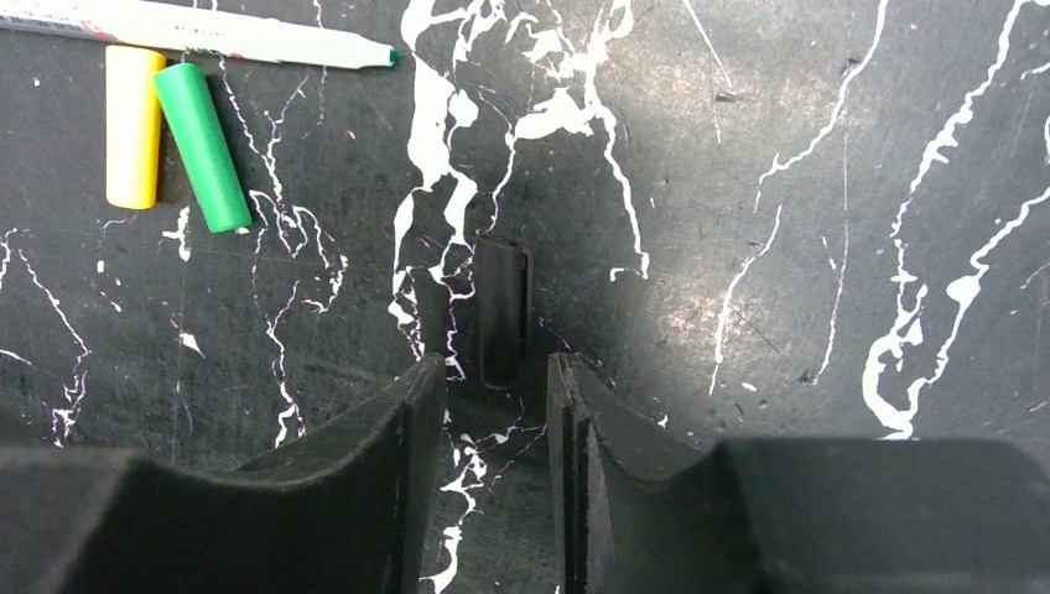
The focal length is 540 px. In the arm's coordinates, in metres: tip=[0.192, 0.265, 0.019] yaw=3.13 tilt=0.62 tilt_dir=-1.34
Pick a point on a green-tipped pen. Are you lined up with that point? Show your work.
Green-tipped pen: at (237, 37)
Spot straight below the gripper: (498, 358)
Offset right in the picture: about -0.063 m
Offset up in the picture: about 0.084 m
Picture right, in the arm's axes = (cos(yaw), sin(yaw)) = (cos(3.13), sin(3.13)) = (-1.000, 0.012)
Picture up, in the arm's axes = (-sin(yaw), cos(yaw)) = (-0.012, -1.000)
Move = offset right * picture right + offset up * picture up = -0.063 * (-1.000, 0.012) + 0.084 * (-0.012, -1.000) = (0.062, -0.085) m
Goal = tip + move = (0.192, 0.265) + (0.062, -0.085) = (0.254, 0.180) m
Length of the move = sqrt(0.062^2 + (-0.085)^2) = 0.105 m
Lined up (within 0.02 m)? 0.105 >= 0.02, so no
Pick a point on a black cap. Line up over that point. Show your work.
Black cap: at (502, 311)
Spot straight below the gripper: (498, 358)
Offset right in the picture: about 0.001 m
Offset up in the picture: about 0.014 m
Picture right, in the arm's axes = (cos(yaw), sin(yaw)) = (cos(3.13), sin(3.13)) = (-1.000, 0.012)
Picture up, in the arm's axes = (-sin(yaw), cos(yaw)) = (-0.012, -1.000)
Move = offset right * picture right + offset up * picture up = 0.001 * (-1.000, 0.012) + 0.014 * (-0.012, -1.000) = (-0.001, -0.014) m
Goal = tip + move = (0.192, 0.265) + (-0.001, -0.014) = (0.191, 0.251) m
Length of the move = sqrt((-0.001)^2 + (-0.014)^2) = 0.014 m
Lined up before the move (within 0.02 m)? 0.014 < 0.02, so yes
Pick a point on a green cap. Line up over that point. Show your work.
Green cap: at (204, 147)
Spot straight below the gripper: (498, 358)
Offset right in the picture: about -0.075 m
Offset up in the picture: about 0.057 m
Picture right, in the arm's axes = (cos(yaw), sin(yaw)) = (cos(3.13), sin(3.13)) = (-1.000, 0.012)
Picture up, in the arm's axes = (-sin(yaw), cos(yaw)) = (-0.012, -1.000)
Move = offset right * picture right + offset up * picture up = -0.075 * (-1.000, 0.012) + 0.057 * (-0.012, -1.000) = (0.074, -0.058) m
Goal = tip + move = (0.192, 0.265) + (0.074, -0.058) = (0.266, 0.207) m
Length of the move = sqrt(0.074^2 + (-0.058)^2) = 0.094 m
Lined up before the move (within 0.02 m)? 0.094 >= 0.02, so no
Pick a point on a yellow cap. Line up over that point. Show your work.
Yellow cap: at (133, 124)
Spot straight below the gripper: (498, 358)
Offset right in the picture: about -0.094 m
Offset up in the picture: about 0.064 m
Picture right, in the arm's axes = (cos(yaw), sin(yaw)) = (cos(3.13), sin(3.13)) = (-1.000, 0.012)
Picture up, in the arm's axes = (-sin(yaw), cos(yaw)) = (-0.012, -1.000)
Move = offset right * picture right + offset up * picture up = -0.094 * (-1.000, 0.012) + 0.064 * (-0.012, -1.000) = (0.093, -0.065) m
Goal = tip + move = (0.192, 0.265) + (0.093, -0.065) = (0.285, 0.200) m
Length of the move = sqrt(0.093^2 + (-0.065)^2) = 0.113 m
Lined up before the move (within 0.02 m)? 0.113 >= 0.02, so no
